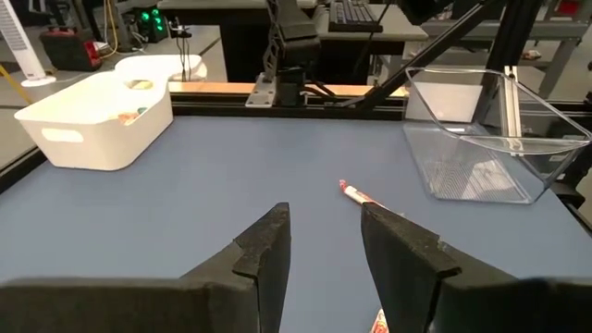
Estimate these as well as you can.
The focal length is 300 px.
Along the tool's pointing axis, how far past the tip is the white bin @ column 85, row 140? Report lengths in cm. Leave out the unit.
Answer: 29.0
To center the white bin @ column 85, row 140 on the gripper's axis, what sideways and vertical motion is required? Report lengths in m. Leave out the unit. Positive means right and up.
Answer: (-0.297, -0.043)
